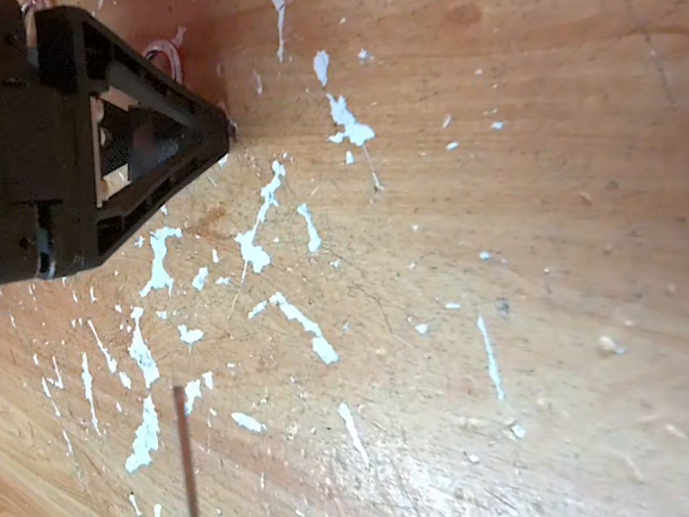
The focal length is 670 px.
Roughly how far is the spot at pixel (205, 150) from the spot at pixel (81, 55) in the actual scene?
About 62 mm.
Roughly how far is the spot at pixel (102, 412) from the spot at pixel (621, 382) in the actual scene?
About 223 mm.
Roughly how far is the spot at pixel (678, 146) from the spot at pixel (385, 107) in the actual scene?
About 74 mm.
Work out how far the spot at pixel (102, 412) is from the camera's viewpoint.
About 296 mm.
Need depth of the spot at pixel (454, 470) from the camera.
About 191 mm.
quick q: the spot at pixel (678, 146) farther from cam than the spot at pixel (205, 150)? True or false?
False.
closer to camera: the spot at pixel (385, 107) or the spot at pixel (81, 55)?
The spot at pixel (81, 55).
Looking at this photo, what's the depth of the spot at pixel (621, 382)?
About 166 mm.
